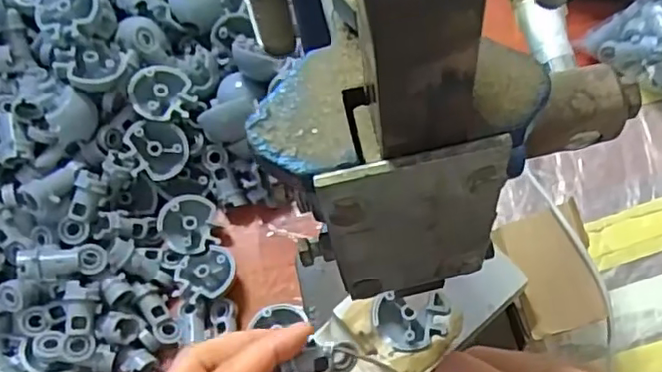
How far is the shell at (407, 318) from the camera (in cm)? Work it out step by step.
Opposite edges: (373, 316), (451, 316)
Physical size ≈ 4.2 cm
Size in pixels = 451 - 373 = 78 px
Focal length ≈ 610 px
Distance = focal length · physical size / size in pixels = 610 · 4.2 / 78 = 32.8 cm
